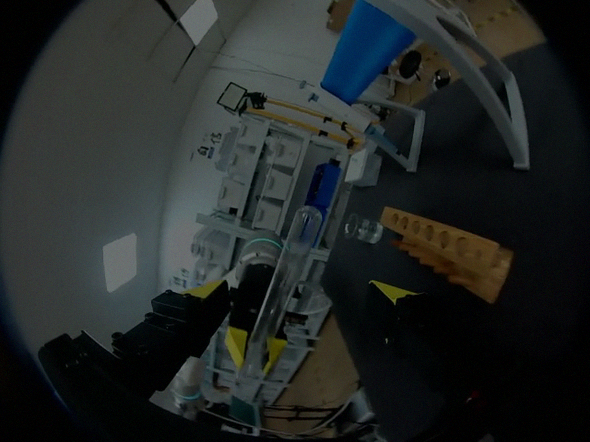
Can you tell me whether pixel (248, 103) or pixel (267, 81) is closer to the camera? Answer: Pixel (248, 103).
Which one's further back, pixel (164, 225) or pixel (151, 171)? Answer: Pixel (164, 225).
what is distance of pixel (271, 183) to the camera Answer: 1.78 metres.
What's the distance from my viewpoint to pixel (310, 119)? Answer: 2.24 metres.
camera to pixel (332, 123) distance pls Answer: 2.27 metres.
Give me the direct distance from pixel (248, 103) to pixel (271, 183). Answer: 0.93 metres.
